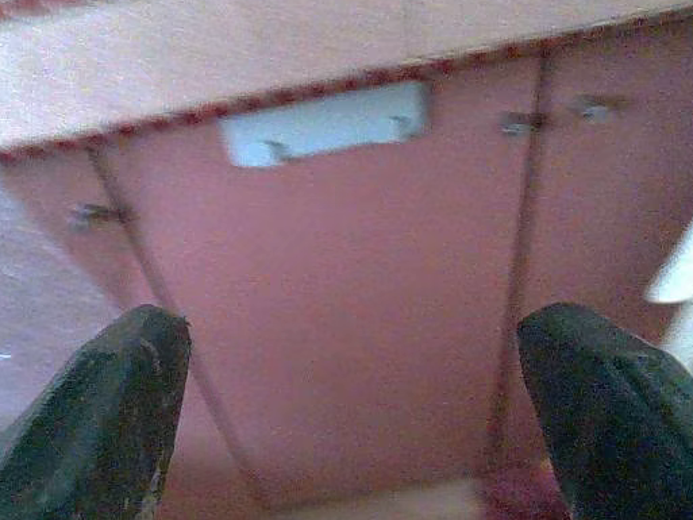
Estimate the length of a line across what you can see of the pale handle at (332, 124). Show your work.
True size: about 15.4 cm
Edge pixels: (226, 145), (427, 106)
Size in pixels = sqrt((427 - 226)^2 + (145 - 106)^2) = 205 px
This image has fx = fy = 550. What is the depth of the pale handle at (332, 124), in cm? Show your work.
Distance = focal length * true size / size in pixels = 550 * 15.4 / 205 = 41.3 cm
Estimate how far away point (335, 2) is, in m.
0.33
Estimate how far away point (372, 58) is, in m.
0.35
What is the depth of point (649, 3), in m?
0.34
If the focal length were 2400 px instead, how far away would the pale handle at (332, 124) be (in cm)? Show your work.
Distance = focal length * true size / size in pixels = 2400 * 15.4 / 205 = 180.3 cm
